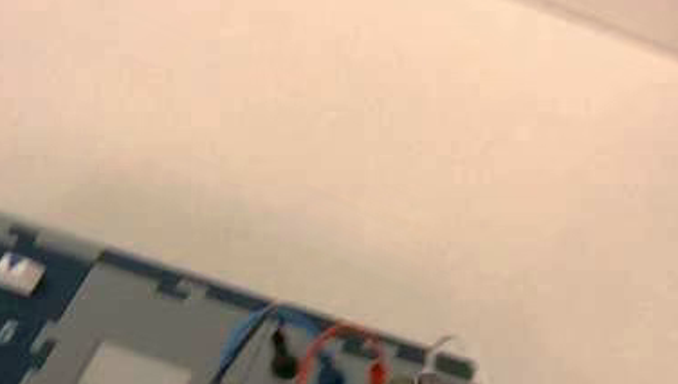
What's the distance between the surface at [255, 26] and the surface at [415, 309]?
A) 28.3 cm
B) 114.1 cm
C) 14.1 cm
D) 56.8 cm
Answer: A
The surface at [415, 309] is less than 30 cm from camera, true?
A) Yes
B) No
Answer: B
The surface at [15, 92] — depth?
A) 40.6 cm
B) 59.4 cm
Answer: B
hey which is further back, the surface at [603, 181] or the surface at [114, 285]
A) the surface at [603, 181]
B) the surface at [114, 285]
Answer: A
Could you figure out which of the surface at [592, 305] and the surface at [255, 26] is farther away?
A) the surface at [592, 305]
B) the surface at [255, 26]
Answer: B
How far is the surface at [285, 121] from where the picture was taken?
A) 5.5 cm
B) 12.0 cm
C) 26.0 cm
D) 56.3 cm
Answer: D
